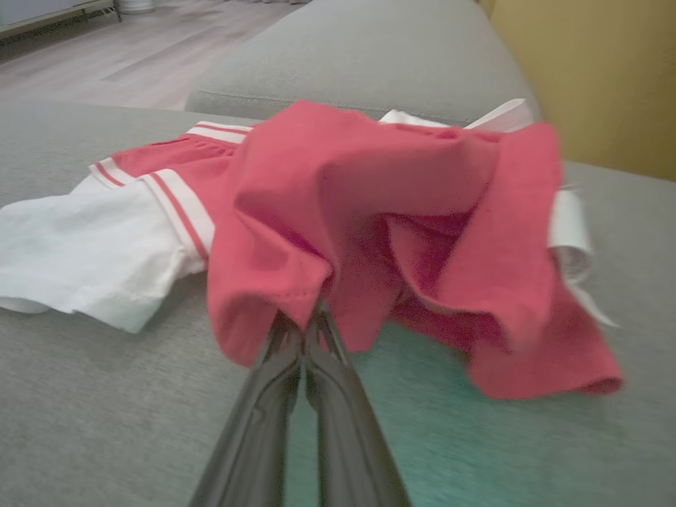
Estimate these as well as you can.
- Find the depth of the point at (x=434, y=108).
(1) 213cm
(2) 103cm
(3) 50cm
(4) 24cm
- 3
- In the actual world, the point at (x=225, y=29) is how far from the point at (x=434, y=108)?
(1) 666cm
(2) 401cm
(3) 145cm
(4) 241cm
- 4
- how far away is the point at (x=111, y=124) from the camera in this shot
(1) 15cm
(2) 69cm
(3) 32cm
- 3
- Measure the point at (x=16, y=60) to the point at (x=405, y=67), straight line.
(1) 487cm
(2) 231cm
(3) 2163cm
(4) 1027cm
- 2
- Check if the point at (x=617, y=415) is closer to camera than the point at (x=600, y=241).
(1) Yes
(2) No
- 1
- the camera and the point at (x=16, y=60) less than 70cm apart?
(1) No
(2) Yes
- 1
